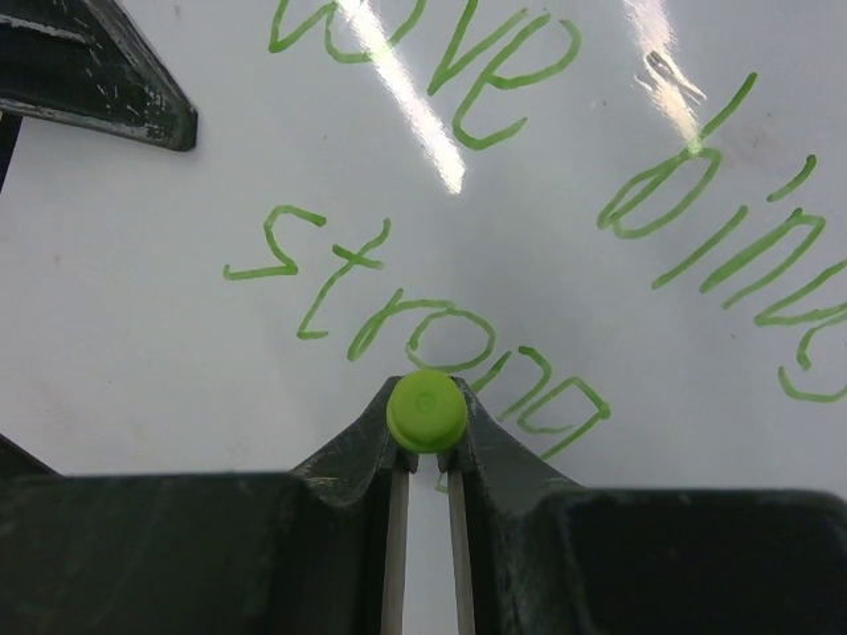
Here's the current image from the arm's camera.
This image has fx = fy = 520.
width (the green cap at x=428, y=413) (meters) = 0.015
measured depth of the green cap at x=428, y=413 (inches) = 3.8
